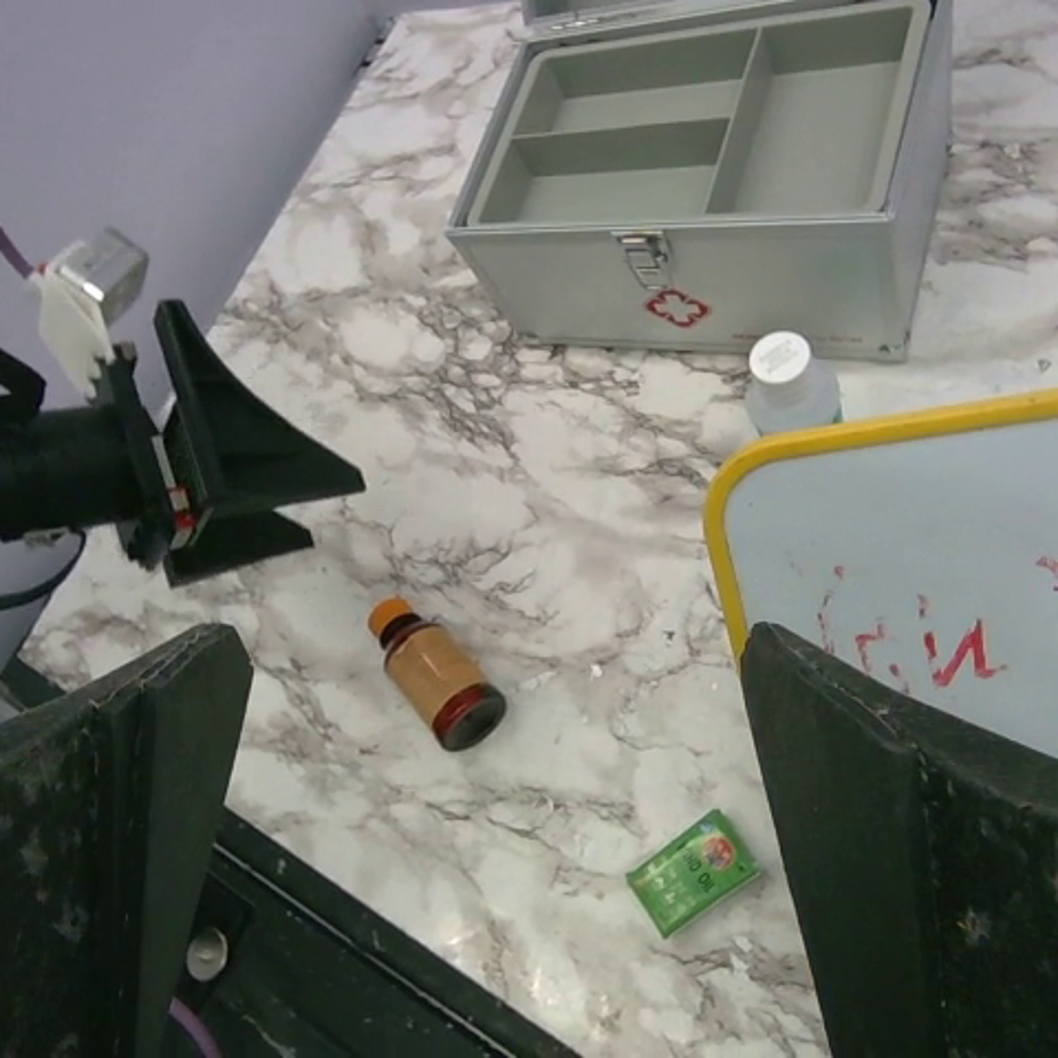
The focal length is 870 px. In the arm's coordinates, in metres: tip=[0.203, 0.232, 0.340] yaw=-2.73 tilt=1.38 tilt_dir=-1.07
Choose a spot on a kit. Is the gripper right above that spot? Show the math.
Kit: at (704, 177)
Where the gripper would land: (798, 867)
Error right in the picture ≈ 0.020 m, ignoring height (the point only appears left of the landing spot because of the viewpoint)
Error up in the picture ≈ 0.362 m
Picture right, in the arm's axes = (cos(yaw), sin(yaw)) = (cos(-2.73), sin(-2.73)) = (-0.916, -0.400)
Picture up, in the arm's axes = (-sin(yaw), cos(yaw)) = (0.400, -0.916)
Move = error right × picture right + error up × picture up = 0.020 × (-0.916, -0.400) + 0.362 × (0.400, -0.916) = (0.126, -0.340) m
Target = tip + move = (0.203, 0.232) + (0.126, -0.340) = (0.329, -0.108) m
Length of the move = √(0.126² + (-0.340)²) = 0.363 m
Lined up (within 0.02 m)? 0.363 ≥ 0.02, so no
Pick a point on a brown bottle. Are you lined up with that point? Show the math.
Brown bottle: at (439, 682)
Where the gripper would land: (798, 867)
Error right in the picture ≈ -0.172 m
Error up in the picture ≈ 0.103 m
Picture right, in the arm's axes = (cos(yaw), sin(yaw)) = (cos(-2.73), sin(-2.73)) = (-0.916, -0.400)
Picture up, in the arm's axes = (-sin(yaw), cos(yaw)) = (0.400, -0.916)
Move = error right × picture right + error up × picture up = -0.172 × (-0.916, -0.400) + 0.103 × (0.400, -0.916) = (0.199, -0.026) m
Target = tip + move = (0.203, 0.232) + (0.199, -0.026) = (0.402, 0.206) m
Length of the move = √(0.199² + (-0.026)²) = 0.201 m
Lined up (within 0.02 m)? 0.201 ≥ 0.02, so no
